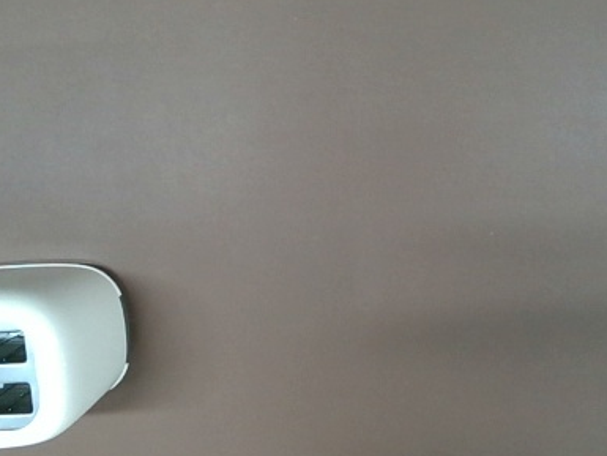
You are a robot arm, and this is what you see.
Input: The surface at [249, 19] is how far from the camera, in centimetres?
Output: 59.4cm.
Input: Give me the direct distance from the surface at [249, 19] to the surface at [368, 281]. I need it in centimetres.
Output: 27.7cm.
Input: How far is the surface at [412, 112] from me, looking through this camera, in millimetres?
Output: 598mm.
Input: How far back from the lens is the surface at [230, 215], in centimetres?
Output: 60.8cm.
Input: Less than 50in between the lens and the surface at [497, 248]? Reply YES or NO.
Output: YES.
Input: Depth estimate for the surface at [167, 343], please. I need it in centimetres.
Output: 61.8cm.
